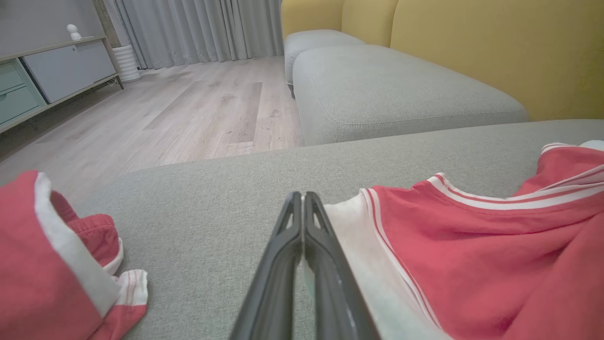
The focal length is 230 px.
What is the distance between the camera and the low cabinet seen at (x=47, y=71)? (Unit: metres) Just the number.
1.497
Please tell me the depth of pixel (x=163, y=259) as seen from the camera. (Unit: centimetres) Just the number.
22.0
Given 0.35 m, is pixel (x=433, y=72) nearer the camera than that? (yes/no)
no
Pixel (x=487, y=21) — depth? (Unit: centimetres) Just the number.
72.3
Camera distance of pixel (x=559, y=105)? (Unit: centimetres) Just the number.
55.7
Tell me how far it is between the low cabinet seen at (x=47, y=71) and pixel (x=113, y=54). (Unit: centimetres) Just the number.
85.2
